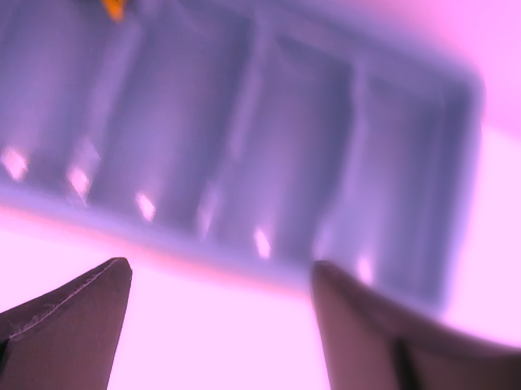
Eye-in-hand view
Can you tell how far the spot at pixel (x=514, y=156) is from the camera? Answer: 593 millimetres
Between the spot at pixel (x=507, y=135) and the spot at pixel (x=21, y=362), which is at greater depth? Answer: the spot at pixel (x=507, y=135)
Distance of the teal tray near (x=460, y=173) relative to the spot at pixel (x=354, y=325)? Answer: 392 millimetres
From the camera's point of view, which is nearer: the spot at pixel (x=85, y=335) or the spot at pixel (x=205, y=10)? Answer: the spot at pixel (x=85, y=335)
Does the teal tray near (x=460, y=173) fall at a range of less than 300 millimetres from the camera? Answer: no
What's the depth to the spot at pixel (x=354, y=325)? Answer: 97 millimetres
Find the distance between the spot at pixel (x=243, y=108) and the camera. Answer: 433 millimetres
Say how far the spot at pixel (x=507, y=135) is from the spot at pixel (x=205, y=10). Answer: 448 millimetres
